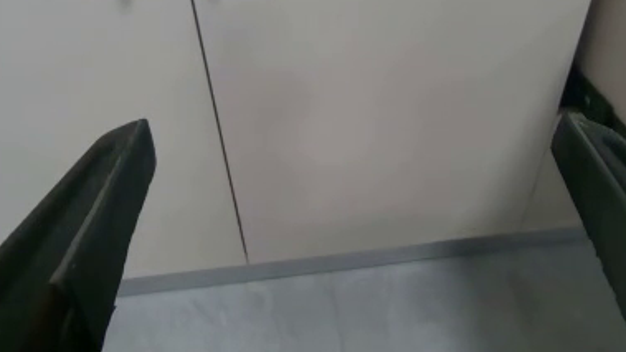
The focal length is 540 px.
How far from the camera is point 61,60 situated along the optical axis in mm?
523

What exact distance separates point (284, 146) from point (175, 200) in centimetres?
15.7

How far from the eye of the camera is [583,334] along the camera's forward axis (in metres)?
0.825

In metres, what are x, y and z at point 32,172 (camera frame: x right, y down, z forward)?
(-0.318, -0.004, 0.612)

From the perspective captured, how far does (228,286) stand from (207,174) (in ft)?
1.044

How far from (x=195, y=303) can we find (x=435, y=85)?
538mm

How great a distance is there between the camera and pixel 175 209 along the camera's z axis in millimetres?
692

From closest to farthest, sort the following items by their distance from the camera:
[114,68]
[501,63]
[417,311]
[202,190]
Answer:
[114,68]
[501,63]
[202,190]
[417,311]

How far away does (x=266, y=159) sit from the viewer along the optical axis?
65.5 cm

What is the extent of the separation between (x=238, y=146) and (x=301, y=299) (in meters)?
0.361

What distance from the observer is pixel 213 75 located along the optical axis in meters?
0.561

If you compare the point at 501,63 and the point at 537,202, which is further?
the point at 537,202

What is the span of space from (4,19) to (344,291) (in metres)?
0.628

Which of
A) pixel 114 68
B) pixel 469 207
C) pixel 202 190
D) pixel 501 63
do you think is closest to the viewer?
pixel 114 68

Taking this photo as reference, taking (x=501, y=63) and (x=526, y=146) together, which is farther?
(x=526, y=146)

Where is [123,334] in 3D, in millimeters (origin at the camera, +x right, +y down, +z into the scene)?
(-301, 250, 862)

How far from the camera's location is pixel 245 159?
65.0cm

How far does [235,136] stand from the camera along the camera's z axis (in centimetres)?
62.3

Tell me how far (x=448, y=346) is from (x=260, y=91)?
0.500 m

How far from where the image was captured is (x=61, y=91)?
1.791 feet

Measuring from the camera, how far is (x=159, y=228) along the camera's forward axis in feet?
2.333

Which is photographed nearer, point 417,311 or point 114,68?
point 114,68

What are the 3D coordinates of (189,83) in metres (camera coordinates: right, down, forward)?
(-0.130, -0.097, 0.563)
